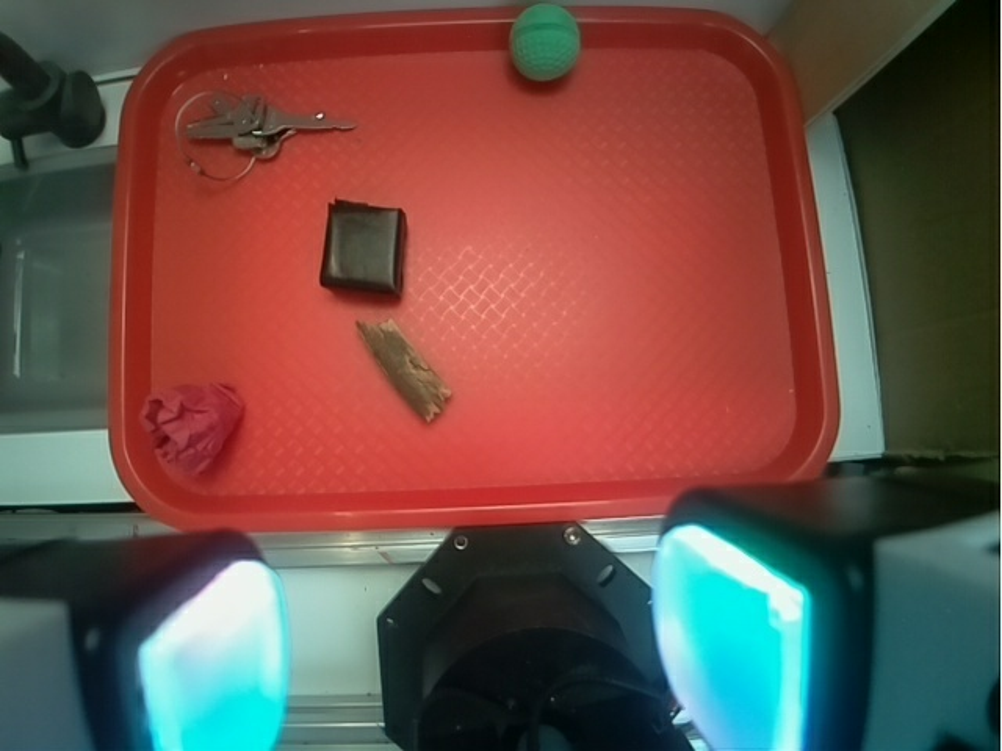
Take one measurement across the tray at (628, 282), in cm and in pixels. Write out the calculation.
Physical size ≈ 40.8 cm
Opposite edges: (113, 282), (820, 252)
Size in the image = sqrt((820 - 113)^2 + (282 - 252)^2) = 708 px
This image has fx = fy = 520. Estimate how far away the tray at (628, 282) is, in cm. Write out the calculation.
Distance from the camera = focal length * physical size / size in the image = 520 * 40.8 / 708 = 30.0 cm
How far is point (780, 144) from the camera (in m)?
0.30
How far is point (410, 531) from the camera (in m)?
0.28
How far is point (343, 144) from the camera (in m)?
0.30
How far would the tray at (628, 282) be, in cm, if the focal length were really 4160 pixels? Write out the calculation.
Distance from the camera = focal length * physical size / size in the image = 4160 * 40.8 / 708 = 239.7 cm
